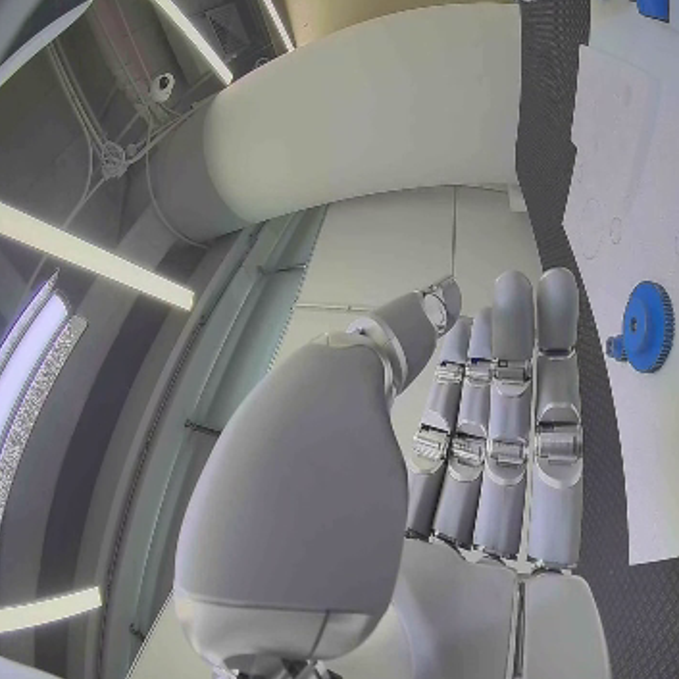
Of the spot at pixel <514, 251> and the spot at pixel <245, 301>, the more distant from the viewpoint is the spot at pixel <245, 301>.
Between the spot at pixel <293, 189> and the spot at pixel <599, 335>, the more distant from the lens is the spot at pixel <293, 189>.
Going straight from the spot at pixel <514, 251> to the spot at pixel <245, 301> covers 178 cm.
